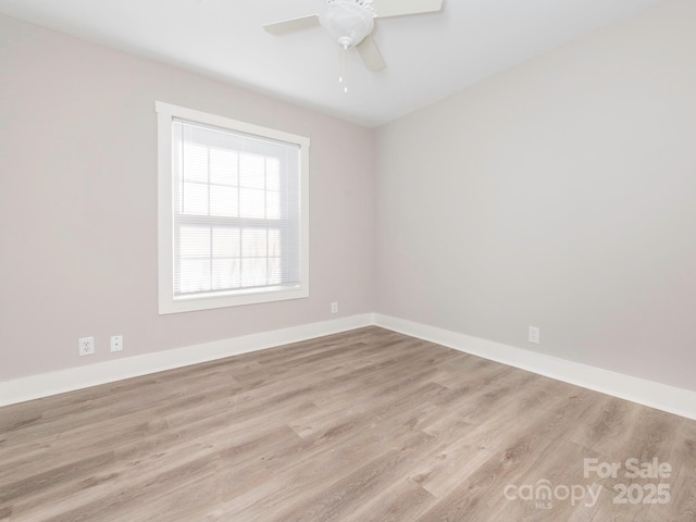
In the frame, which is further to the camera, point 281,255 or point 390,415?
point 281,255

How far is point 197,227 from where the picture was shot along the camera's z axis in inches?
111

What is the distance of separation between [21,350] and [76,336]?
291 mm

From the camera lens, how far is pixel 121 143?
2447 millimetres

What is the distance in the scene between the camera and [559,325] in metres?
2.47

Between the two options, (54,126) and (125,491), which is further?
(54,126)

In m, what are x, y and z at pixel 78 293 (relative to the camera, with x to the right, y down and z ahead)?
(-2.01, 0.24, 2.30)

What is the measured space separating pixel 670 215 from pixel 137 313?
3.89m

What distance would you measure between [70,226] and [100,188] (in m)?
0.35

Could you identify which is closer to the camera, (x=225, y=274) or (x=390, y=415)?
(x=390, y=415)

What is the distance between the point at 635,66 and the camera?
208 cm

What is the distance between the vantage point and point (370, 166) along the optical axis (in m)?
4.11

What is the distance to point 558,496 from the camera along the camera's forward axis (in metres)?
1.31

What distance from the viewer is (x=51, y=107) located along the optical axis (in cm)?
219

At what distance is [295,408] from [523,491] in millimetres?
1301

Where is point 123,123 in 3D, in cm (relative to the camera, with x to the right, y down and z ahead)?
(-178, -109, 245)

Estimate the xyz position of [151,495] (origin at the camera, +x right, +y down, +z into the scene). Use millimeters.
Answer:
(-834, 995, 1311)

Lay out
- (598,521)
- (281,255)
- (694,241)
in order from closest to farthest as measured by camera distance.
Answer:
(598,521) < (694,241) < (281,255)

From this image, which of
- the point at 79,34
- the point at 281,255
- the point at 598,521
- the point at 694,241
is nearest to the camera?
the point at 598,521

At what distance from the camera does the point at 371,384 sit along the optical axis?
2371mm

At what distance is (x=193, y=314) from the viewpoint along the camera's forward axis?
2793 millimetres

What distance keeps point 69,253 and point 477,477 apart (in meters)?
2.97

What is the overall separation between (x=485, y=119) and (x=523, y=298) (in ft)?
5.56
